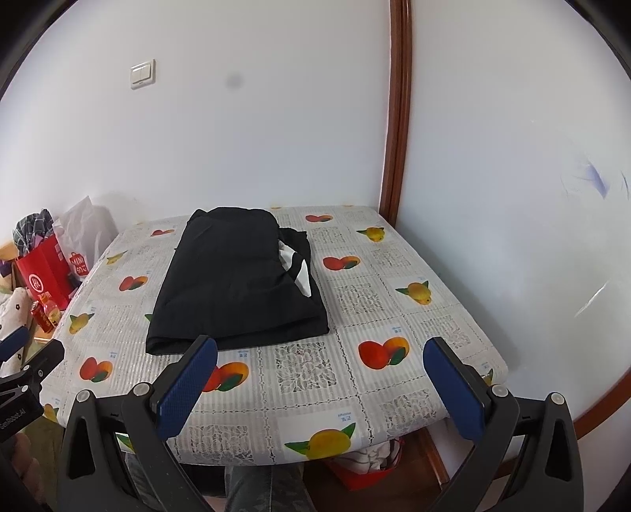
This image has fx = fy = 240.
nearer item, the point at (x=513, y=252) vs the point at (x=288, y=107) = point at (x=513, y=252)
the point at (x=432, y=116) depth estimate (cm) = 51
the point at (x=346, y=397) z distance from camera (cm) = 25
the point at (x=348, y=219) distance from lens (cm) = 67
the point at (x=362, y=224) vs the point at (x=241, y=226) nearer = point at (x=241, y=226)
